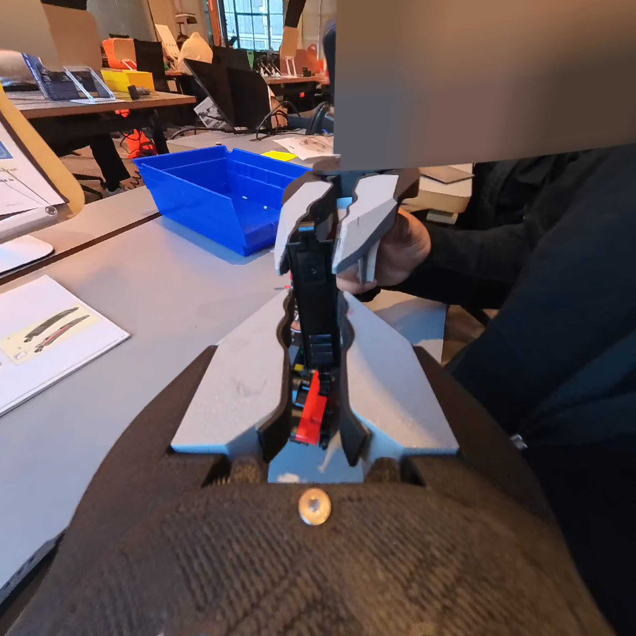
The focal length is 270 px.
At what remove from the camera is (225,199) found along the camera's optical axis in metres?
0.391

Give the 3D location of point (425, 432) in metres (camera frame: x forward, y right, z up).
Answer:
(0.067, 0.027, -0.028)

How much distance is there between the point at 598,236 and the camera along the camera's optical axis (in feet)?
0.501

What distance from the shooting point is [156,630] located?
0.037 metres

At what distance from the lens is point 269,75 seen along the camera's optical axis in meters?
2.890

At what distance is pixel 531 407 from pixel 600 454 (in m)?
0.044

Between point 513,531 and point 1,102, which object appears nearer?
point 513,531

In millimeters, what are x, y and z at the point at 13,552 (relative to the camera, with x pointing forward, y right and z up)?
(177, -201, -155)

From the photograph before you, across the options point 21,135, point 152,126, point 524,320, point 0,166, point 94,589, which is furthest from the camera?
point 152,126

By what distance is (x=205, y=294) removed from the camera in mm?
385

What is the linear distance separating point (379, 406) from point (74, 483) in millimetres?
266

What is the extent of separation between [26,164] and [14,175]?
27mm

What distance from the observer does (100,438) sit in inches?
9.18

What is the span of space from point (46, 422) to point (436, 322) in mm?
434

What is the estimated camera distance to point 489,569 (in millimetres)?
43

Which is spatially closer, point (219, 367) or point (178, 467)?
point (178, 467)

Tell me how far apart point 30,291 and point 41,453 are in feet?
0.835

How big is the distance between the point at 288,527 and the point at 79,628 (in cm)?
3.0

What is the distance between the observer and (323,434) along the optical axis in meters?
0.218

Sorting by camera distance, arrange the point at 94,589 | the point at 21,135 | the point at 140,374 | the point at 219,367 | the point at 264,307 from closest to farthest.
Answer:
the point at 94,589
the point at 219,367
the point at 264,307
the point at 140,374
the point at 21,135

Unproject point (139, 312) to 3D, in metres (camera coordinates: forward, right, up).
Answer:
(0.349, -0.232, 0.006)

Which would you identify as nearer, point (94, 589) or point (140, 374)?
point (94, 589)

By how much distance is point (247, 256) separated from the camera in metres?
0.467
